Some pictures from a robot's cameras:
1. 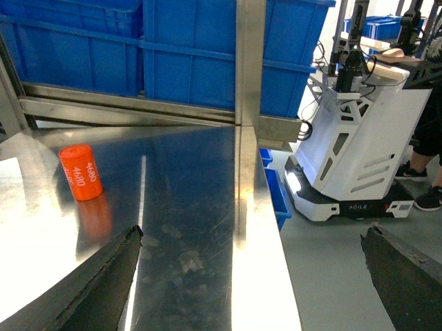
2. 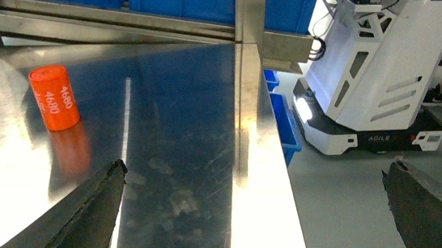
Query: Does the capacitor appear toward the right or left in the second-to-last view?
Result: left
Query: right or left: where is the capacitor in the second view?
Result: left
